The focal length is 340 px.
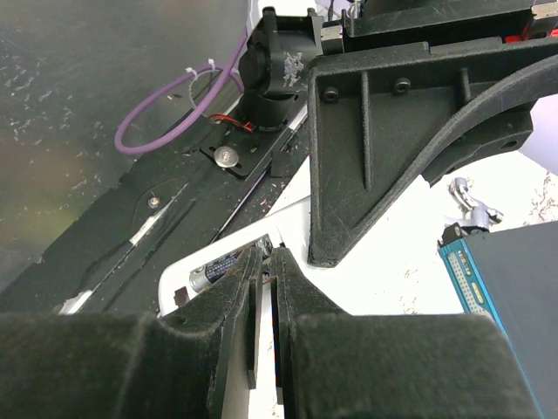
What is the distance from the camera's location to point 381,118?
5.69 inches

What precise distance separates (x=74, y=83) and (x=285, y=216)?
38.9 cm

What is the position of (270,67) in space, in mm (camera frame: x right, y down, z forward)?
(-10, -139, 330)

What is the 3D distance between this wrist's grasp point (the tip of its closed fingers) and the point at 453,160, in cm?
10.1

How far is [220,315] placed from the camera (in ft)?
0.25

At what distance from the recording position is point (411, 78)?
13.9 centimetres

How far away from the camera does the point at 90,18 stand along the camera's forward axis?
1.507 feet

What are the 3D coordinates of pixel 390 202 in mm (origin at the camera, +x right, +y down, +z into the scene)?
(43, -3, 136)

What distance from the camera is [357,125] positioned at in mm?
147

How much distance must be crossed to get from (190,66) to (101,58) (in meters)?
0.11

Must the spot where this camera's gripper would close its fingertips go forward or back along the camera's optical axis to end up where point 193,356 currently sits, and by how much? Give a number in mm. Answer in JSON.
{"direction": "back", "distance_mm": 104}

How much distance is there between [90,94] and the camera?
1.343 feet

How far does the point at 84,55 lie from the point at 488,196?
0.59 metres

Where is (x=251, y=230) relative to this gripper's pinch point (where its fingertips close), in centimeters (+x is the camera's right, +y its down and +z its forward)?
(-0.8, -1.1, 1.5)

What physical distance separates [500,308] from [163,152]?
0.42 meters

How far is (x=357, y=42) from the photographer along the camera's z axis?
143 millimetres

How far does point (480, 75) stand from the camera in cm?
13.5

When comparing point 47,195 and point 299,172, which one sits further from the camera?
point 299,172

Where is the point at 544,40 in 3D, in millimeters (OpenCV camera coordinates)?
(94, -61, 122)

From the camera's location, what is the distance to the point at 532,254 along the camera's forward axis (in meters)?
0.42

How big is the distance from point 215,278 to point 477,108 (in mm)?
129

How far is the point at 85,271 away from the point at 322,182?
11.11 inches

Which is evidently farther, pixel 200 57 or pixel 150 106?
pixel 200 57

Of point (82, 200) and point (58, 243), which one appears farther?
point (82, 200)

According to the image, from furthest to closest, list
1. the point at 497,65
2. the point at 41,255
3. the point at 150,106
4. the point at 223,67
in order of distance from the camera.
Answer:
the point at 223,67
the point at 150,106
the point at 41,255
the point at 497,65

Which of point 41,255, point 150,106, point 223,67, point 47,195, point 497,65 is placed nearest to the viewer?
point 497,65

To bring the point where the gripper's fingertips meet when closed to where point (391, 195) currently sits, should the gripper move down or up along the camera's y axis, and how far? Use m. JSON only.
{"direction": "up", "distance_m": 0.026}
